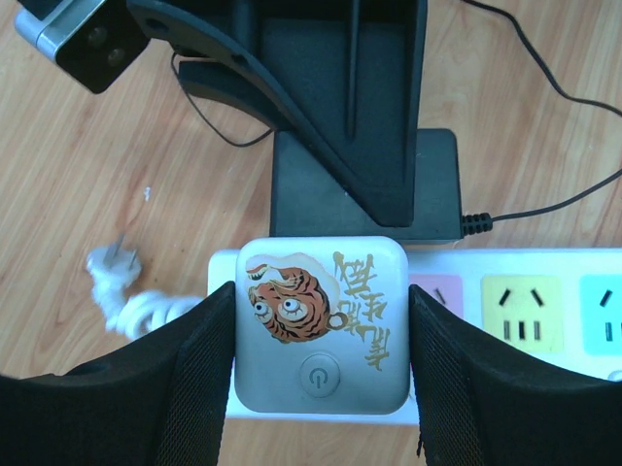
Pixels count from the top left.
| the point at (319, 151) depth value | 15.2cm |
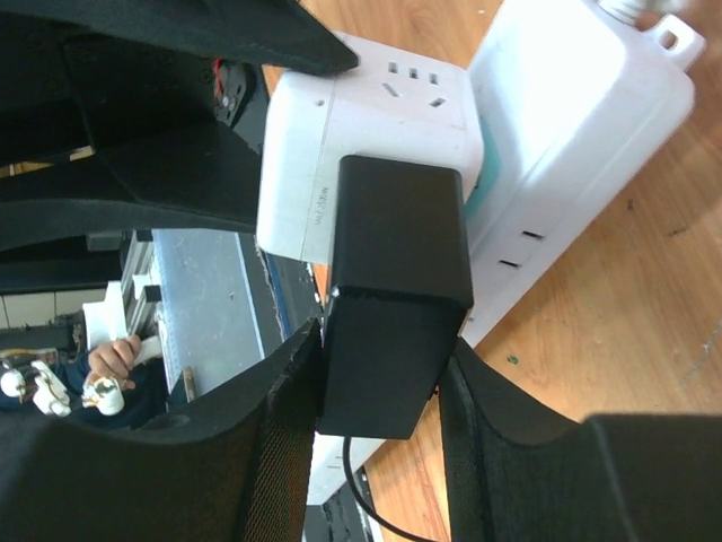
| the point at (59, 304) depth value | 411.5cm |
